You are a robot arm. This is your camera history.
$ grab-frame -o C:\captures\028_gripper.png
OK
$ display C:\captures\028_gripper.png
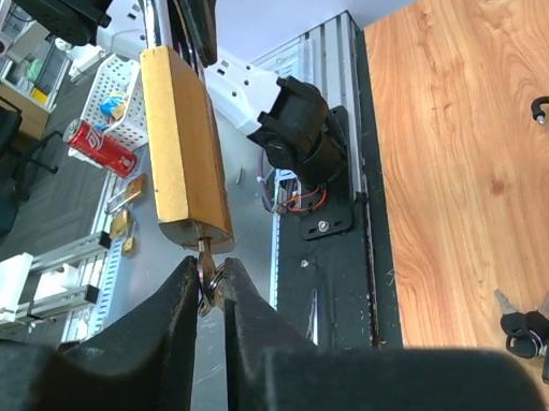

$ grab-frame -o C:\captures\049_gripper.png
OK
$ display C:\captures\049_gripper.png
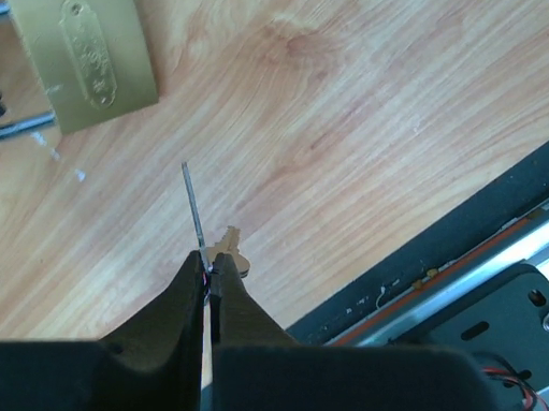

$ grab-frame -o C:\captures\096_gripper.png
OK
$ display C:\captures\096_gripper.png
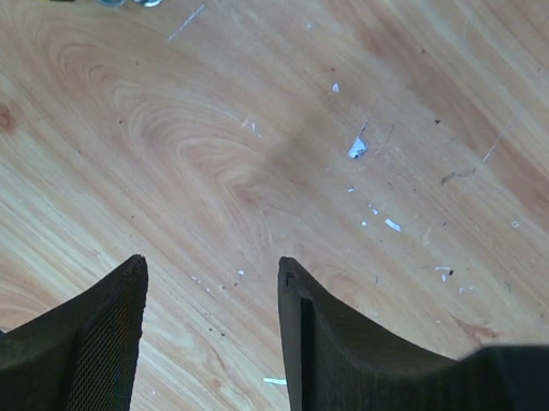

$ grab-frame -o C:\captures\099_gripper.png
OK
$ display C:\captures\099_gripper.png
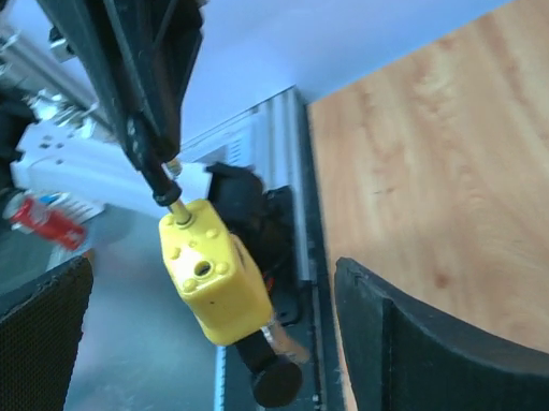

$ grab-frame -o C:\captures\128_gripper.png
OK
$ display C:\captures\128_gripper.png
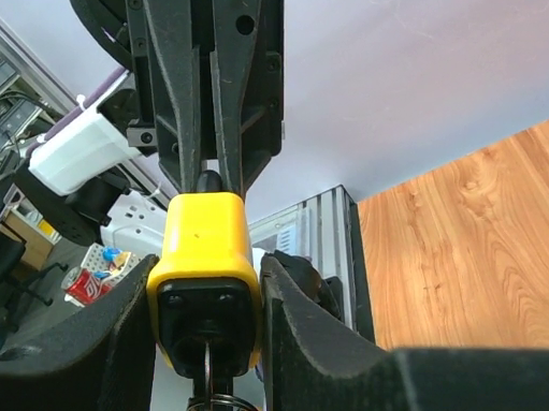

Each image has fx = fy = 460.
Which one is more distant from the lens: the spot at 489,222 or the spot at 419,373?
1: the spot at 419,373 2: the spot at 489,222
2
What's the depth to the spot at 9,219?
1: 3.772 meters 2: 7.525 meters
1
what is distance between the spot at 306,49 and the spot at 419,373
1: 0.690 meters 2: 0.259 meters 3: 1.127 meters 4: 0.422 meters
1
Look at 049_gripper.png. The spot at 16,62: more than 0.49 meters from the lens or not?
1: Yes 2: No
2
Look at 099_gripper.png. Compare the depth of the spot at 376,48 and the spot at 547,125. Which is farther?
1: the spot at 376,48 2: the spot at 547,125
1
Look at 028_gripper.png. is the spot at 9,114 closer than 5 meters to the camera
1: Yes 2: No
1
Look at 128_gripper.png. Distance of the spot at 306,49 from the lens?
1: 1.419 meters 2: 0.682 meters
2
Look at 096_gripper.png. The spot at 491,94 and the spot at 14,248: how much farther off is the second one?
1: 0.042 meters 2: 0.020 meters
1
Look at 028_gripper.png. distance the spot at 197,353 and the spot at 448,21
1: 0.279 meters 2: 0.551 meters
2
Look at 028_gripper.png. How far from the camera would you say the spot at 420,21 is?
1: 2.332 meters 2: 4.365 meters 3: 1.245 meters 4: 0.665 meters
4
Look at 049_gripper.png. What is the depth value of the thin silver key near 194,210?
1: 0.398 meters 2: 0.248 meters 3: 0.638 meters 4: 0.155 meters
2
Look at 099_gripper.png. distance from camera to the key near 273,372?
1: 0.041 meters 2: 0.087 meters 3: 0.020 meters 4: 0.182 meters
4
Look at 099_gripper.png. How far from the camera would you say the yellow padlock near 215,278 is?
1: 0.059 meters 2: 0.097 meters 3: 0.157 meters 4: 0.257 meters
3
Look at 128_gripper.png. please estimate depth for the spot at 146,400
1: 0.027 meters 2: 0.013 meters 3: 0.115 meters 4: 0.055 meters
3
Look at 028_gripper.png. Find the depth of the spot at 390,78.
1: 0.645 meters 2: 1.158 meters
1
